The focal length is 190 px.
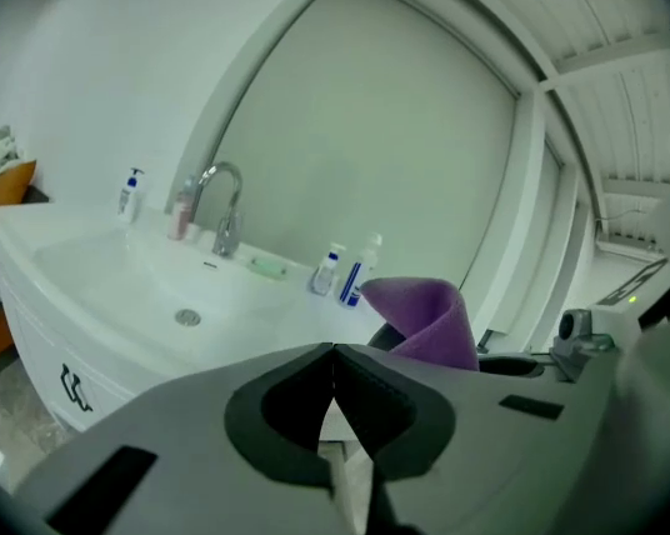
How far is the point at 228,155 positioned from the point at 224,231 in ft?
1.344

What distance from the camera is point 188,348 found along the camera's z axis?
34.7 centimetres

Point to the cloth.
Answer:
[428,314]

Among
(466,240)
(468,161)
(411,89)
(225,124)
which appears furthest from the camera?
(466,240)

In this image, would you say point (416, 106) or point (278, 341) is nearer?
point (278, 341)

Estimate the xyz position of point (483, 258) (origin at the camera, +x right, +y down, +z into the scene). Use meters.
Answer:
(0.952, -0.045, 1.038)

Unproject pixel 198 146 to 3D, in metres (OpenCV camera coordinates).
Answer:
(-0.501, -0.433, 0.515)

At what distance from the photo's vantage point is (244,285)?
0.498m

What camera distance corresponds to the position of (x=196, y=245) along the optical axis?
0.495 m

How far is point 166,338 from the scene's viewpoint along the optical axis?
33.4 cm

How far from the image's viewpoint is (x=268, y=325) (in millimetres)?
487

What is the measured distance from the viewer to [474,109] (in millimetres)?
778

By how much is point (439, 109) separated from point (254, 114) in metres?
0.945

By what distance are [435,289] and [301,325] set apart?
413 mm

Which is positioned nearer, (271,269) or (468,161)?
(271,269)

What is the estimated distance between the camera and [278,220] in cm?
76.7

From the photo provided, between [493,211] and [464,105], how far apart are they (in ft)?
2.299

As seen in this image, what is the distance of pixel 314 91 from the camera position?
62.2cm
